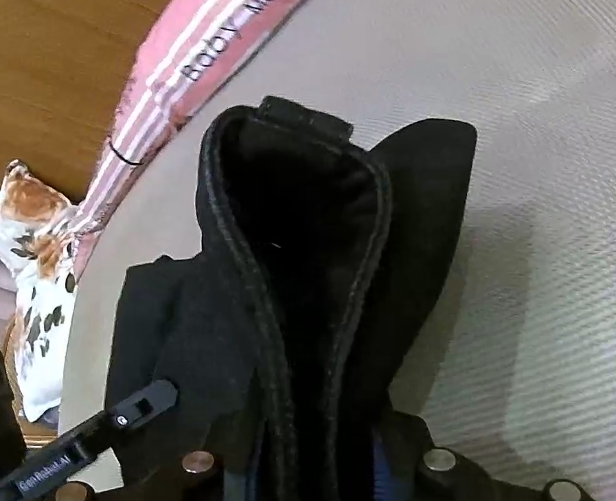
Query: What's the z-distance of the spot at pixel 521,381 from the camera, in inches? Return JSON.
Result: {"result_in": 5.2}
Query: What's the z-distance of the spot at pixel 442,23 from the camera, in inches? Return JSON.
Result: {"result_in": 8.7}
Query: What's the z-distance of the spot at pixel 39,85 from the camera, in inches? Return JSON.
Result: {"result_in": 25.1}
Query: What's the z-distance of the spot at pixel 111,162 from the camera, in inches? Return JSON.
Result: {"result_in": 22.8}
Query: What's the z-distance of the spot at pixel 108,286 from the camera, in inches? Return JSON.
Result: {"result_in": 23.4}
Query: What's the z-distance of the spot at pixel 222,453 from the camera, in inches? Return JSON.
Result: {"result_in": 3.1}
